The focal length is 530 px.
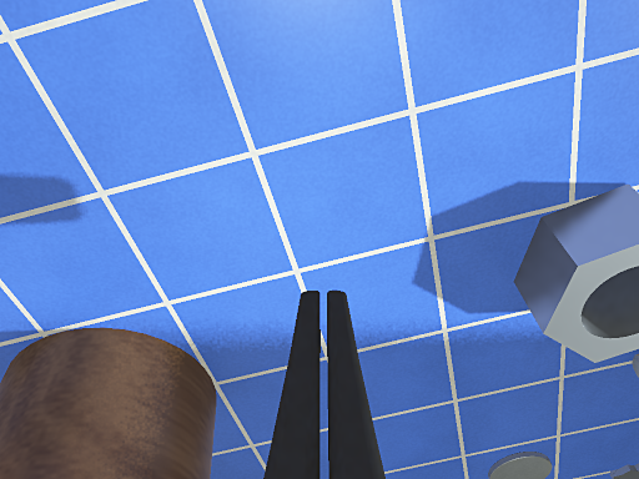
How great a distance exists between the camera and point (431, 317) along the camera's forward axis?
131mm

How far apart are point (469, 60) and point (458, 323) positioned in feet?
0.219

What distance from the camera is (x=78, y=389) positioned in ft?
0.358

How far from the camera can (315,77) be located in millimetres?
92

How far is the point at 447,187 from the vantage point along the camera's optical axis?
0.108 meters

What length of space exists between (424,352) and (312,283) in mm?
39

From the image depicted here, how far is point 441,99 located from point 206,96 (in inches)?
1.66

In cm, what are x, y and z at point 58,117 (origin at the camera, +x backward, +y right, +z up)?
(-9.2, -4.6, 2.1)

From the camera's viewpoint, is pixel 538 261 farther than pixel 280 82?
Yes

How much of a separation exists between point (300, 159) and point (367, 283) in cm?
3.6

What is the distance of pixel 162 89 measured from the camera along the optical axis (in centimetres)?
9.1

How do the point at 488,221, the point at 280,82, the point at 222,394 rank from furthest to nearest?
the point at 222,394 > the point at 488,221 > the point at 280,82

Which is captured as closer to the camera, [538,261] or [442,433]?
[538,261]

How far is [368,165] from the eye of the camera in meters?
0.103

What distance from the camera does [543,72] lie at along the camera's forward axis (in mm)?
95

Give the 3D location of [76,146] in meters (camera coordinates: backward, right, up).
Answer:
(-0.096, -0.044, 0.017)

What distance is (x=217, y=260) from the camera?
0.114 m
